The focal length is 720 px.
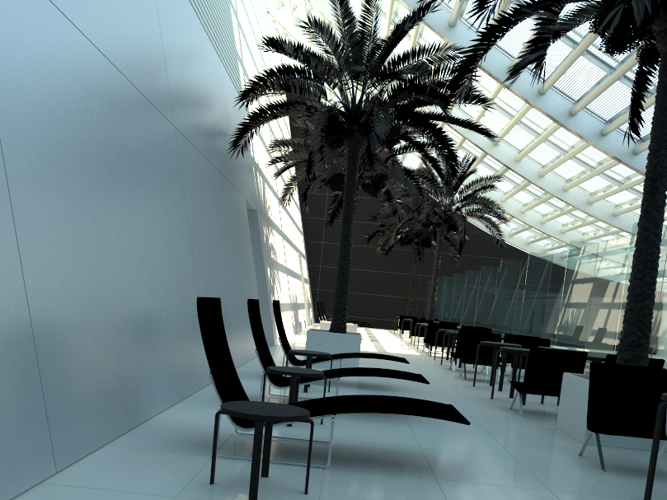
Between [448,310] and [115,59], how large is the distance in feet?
78.9

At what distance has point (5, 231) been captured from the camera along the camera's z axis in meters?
4.17

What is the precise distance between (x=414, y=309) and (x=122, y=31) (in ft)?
103

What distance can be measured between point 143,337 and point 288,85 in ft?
24.1

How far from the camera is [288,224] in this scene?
2771cm

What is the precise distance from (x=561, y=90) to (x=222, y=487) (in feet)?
58.1

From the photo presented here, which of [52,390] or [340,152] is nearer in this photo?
[52,390]

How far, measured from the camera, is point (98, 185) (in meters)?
6.01

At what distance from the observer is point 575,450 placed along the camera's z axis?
22.3 ft

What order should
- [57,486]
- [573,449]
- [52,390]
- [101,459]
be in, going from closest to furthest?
[57,486], [52,390], [101,459], [573,449]

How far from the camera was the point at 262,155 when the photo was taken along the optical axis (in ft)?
69.2

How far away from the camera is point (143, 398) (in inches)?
244

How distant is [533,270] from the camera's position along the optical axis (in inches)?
622

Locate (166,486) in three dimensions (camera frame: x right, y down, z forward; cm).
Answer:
(-101, 142, 416)

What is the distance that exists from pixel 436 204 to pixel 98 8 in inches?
763

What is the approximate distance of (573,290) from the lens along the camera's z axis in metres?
12.9

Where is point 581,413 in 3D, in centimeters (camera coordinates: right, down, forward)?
(259, 170, 739)

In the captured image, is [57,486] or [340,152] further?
[340,152]

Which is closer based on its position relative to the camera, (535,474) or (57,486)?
(57,486)

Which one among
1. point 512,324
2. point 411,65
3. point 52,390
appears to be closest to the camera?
point 52,390

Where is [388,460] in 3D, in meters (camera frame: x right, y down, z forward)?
(0.44, 1.65, 5.50)

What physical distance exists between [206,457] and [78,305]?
4.66 feet

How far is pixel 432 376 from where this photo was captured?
13.1 metres
